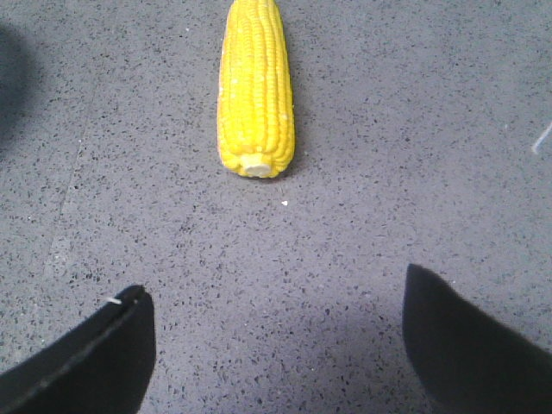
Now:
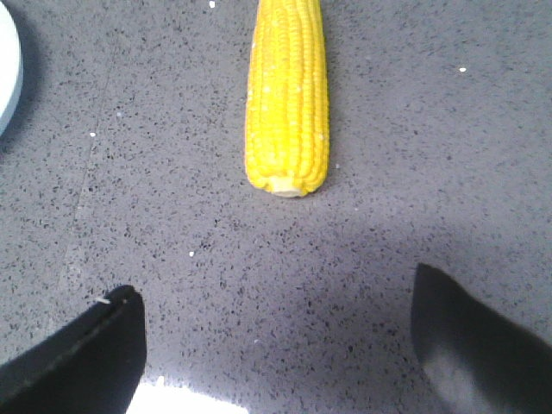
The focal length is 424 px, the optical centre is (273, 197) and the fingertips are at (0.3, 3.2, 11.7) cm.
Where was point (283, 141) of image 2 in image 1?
[250, 121]
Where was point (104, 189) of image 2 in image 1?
[89, 186]
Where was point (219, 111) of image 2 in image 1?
[196, 114]
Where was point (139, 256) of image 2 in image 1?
[121, 242]
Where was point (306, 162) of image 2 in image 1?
[272, 137]
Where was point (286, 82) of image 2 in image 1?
[252, 73]
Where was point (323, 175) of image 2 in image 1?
[289, 151]
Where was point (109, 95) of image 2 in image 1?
[95, 107]
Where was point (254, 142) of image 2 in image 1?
[224, 126]
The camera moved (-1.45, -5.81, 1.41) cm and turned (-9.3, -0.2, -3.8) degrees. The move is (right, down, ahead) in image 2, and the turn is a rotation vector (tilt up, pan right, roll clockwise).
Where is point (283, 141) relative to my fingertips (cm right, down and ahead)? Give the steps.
Match in image 1: (250, 121)
Lens distortion: small
With the camera's turn undone = (250, 121) rotated by (9.3, 0.2, 3.8) degrees = (258, 46)
Parallax in y = 46 − 141 = -95 px
Pixels from centre = 46 − 197 = -151 px
Depth = (focal length × move down − pixels from centre × move ahead) ÷ parallax = (424 × (-5.81) − (-151) × 1.41) ÷ (-95) = (-2463.44 − (-212.91)) ÷ (-95) = -2250.53 ÷ (-95) = 23.7 cm
Right of the camera = (x − centre x) × depth ÷ focal length = (283 − 273) × 23.7 ÷ 424 = 0.6 cm
Down from the camera = (y − centre y) × depth ÷ focal length = (141 − 197) × 23.7 ÷ 424 = -3.1 cm
From the fingertips = (right, down, depth) − fingertips = (0.6, -3.1, 23.7) − (0.3, 3.2, 11.7) = (0.3, -6.3, 12.0) cm
Would the fingertips close on that exact spot? no
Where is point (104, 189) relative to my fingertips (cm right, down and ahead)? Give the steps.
Match in image 1: (89, 186)
Lens distortion: small
With the camera's turn undone = (89, 186) rotated by (9.3, 0.2, 3.8) degrees = (91, 104)
Parallax in y = 104 − 189 = -85 px
Pixels from centre = 104 − 197 = -93 px
Depth = (focal length × move down − pixels from centre × move ahead) ÷ parallax = (424 × (-5.81) − (-93) × 1.41) ÷ (-85) = (-2463.44 − (-131.13)) ÷ (-85) = -2332.31 ÷ (-85) = 27.4 cm
Right of the camera = (x − centre x) × depth ÷ focal length = (104 − 273) × 27.4 ÷ 424 = -10.9 cm
Down from the camera = (y − centre y) × depth ÷ focal length = (189 − 197) × 27.4 ÷ 424 = -0.5 cm
From the fingertips = (right, down, depth) − fingertips = (-10.9, -0.5, 27.4) − (0.3, 3.2, 11.7) = (-11.2, -3.7, 15.7) cm
Would the fingertips close on that exact spot? no
